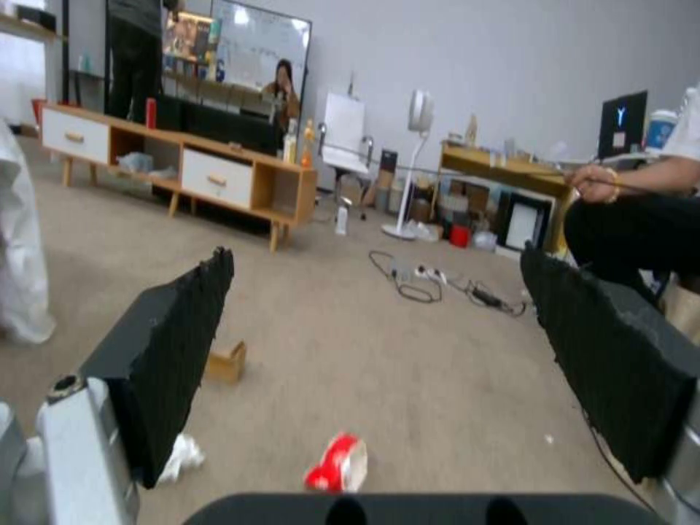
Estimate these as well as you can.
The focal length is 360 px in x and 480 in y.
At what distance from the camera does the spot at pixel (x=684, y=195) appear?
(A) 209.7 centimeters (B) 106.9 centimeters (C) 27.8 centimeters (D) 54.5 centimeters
B
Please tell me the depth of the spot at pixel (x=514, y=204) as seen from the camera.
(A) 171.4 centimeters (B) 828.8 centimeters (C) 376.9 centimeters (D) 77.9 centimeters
C
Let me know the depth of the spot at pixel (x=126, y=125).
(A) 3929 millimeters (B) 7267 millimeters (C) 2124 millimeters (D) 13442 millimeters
C
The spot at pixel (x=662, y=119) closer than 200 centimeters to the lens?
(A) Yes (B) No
A
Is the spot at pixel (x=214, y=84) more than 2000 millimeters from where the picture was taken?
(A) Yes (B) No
A
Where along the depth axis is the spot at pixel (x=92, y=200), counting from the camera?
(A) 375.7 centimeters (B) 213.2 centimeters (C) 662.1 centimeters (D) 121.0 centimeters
B
